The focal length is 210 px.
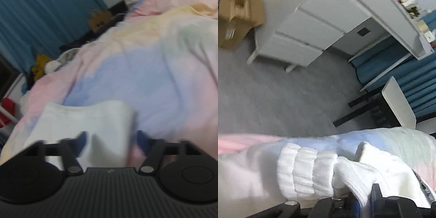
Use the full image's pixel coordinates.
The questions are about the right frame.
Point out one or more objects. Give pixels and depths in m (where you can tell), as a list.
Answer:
- pastel bed cover (391, 139)
- dark chair (379, 108)
- cardboard box (235, 17): 0.946 m

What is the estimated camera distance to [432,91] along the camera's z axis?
1.736 m

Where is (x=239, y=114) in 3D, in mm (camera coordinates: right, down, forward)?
(-443, 16, 1040)

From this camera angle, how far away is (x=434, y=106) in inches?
66.69

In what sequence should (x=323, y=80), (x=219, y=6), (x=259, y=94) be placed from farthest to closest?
(x=323, y=80) → (x=259, y=94) → (x=219, y=6)

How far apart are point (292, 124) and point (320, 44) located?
0.492 metres

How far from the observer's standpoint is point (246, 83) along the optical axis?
45.41 inches

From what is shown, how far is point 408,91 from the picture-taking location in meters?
1.895

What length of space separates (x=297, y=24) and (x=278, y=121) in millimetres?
535

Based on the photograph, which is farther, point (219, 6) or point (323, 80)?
point (323, 80)

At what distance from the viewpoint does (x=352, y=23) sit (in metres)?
1.124

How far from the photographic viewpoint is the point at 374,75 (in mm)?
2032

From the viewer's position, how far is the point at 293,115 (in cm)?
130.4

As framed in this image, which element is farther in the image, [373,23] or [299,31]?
[373,23]

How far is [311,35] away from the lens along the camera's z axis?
3.675ft

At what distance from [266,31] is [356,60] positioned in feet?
4.118

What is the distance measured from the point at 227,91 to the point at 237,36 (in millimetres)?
296

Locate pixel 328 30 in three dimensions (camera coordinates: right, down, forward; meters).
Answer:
(-0.004, -0.426, 1.124)
